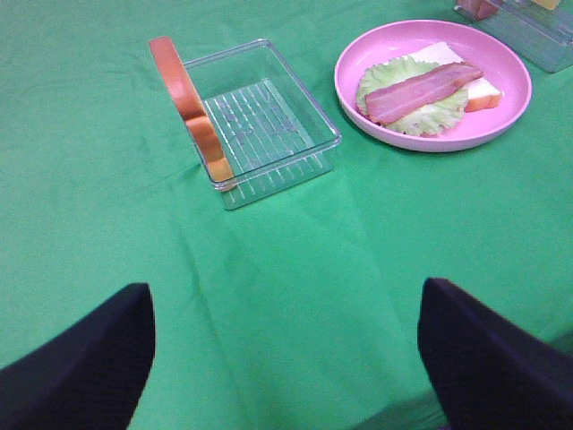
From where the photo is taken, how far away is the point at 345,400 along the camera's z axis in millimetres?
326

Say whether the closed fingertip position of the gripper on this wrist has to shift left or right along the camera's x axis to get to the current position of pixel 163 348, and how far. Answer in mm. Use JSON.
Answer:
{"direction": "left", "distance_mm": 98}

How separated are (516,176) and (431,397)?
0.234 m

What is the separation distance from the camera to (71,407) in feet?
0.251

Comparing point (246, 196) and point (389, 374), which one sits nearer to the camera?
point (389, 374)

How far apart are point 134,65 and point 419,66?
14.38 inches

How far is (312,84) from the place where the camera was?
546 mm

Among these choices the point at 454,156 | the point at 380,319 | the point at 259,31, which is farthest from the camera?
the point at 259,31

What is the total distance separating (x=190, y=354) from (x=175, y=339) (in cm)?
1.8

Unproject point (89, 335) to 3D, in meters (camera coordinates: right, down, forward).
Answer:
(-0.039, 0.028, 0.089)

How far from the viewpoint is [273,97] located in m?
0.535

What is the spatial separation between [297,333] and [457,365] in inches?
10.69

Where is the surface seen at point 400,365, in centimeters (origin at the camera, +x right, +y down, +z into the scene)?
(8.8, 12.9, 33.9)

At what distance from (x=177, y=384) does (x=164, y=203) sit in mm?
178

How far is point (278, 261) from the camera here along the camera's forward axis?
0.399 metres

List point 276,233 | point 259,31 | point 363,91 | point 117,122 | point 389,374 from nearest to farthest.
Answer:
point 389,374
point 276,233
point 363,91
point 117,122
point 259,31

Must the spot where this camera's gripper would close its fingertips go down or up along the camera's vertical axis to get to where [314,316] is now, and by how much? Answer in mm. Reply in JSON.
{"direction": "down", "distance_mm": 69}

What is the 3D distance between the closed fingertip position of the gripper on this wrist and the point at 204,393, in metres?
0.253

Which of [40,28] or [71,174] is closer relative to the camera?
[71,174]

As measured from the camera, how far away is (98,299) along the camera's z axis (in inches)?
15.33

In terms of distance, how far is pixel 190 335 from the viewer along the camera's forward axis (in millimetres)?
364

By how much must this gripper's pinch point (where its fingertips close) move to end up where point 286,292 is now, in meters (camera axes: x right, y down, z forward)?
(0.001, 0.052, 0.260)

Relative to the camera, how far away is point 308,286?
382 mm

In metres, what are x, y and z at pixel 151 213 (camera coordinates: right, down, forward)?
(-0.133, 0.018, 0.442)

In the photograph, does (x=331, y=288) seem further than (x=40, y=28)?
No

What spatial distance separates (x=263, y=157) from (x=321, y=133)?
0.069m

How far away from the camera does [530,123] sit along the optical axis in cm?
48.2
